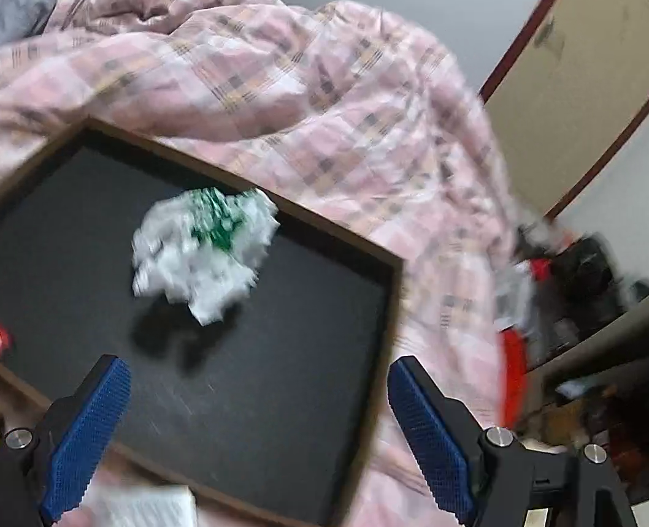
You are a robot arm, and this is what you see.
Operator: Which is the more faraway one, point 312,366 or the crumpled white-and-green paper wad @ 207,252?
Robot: Point 312,366.
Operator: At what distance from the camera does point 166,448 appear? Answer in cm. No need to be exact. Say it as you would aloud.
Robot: Seventeen centimetres.
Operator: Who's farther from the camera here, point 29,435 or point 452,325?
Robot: Point 452,325.
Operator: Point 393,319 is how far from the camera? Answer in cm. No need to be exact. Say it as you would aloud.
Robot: Twenty-five centimetres.
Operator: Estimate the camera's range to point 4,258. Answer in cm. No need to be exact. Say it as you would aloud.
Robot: Nineteen centimetres.
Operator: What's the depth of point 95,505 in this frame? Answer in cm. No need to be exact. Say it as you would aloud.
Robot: Fourteen centimetres.
